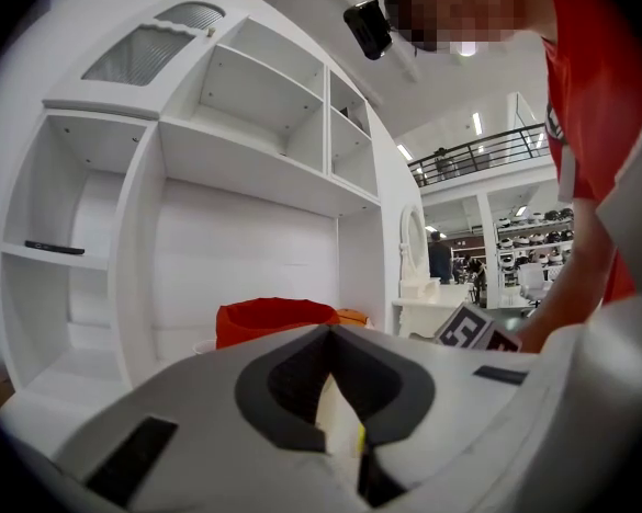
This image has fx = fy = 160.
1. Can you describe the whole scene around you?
A white shelving unit with several mostly empty compartments stands on the left, with a bright orange-red item in front of it. On the right, a person in a red top leans in, and behind them is a large indoor space with a railed upper level and stocked shelves. My gripper's dark jaws are at the bottom of the view.
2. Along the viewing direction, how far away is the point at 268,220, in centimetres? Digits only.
53.2
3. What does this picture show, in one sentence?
It shows a wide-angle view over a gripper towards a white shelving unit, with a person in red on the right and a large, busy room behind.
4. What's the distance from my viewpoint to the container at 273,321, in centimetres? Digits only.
30.1
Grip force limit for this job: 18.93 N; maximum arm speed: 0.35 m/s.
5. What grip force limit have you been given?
18.93 N
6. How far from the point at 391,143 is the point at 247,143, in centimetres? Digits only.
161.0
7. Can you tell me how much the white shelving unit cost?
No, I can't tell its price from the photo.
